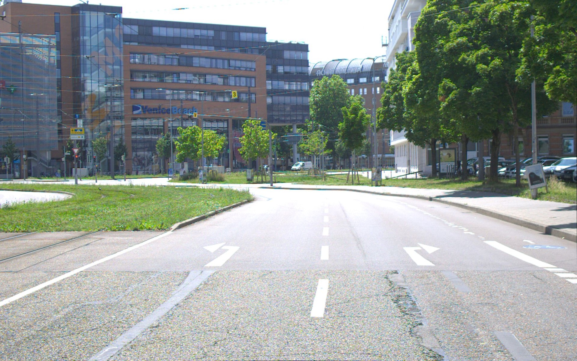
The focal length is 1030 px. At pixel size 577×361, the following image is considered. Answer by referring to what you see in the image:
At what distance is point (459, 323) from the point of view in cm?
965

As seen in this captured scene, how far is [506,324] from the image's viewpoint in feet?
31.8

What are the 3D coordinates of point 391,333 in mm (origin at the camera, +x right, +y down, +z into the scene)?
(923, 1373, 9100)

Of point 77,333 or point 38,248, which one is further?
point 38,248

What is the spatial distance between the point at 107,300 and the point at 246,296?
5.04 feet

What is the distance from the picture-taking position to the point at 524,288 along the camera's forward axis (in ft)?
40.5

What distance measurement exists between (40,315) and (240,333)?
2340 mm

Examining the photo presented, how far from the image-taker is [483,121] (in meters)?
54.7

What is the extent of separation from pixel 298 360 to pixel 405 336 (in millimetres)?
1440

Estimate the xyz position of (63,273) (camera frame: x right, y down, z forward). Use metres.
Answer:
(-3.04, 1.31, 14.08)

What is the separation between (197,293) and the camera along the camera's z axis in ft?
38.4

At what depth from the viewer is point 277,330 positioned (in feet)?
30.1

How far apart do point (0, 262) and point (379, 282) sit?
20.7 ft

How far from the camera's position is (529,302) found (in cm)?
1119

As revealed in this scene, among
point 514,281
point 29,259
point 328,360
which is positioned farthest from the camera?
point 29,259

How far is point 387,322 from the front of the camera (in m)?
9.76

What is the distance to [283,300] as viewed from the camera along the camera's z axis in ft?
36.8

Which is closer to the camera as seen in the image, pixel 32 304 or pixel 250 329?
pixel 250 329

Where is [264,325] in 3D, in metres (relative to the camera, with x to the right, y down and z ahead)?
(-0.20, 1.36, 9.48)

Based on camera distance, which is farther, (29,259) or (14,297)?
(29,259)

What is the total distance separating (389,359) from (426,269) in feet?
22.1

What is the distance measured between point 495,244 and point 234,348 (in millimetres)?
12696

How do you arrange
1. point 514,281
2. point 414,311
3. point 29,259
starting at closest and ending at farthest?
point 414,311 < point 514,281 < point 29,259
